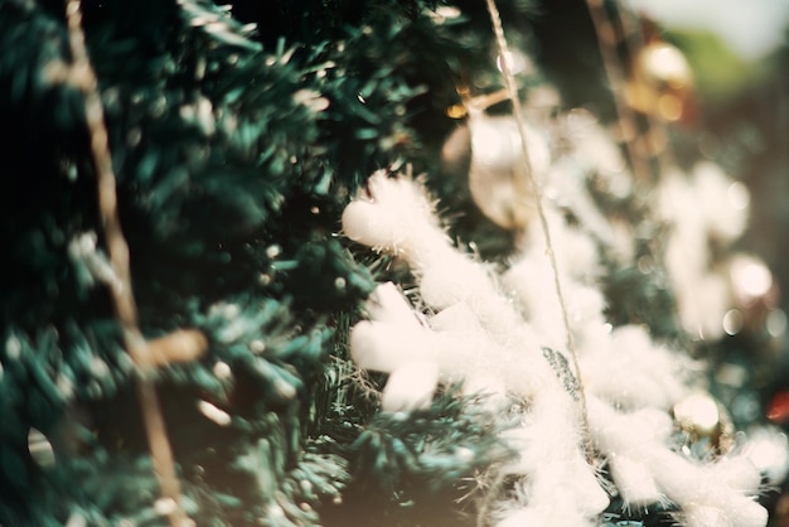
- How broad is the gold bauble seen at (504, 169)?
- It's about 0.065 metres across.
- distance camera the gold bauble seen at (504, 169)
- Approximately 0.532 metres.
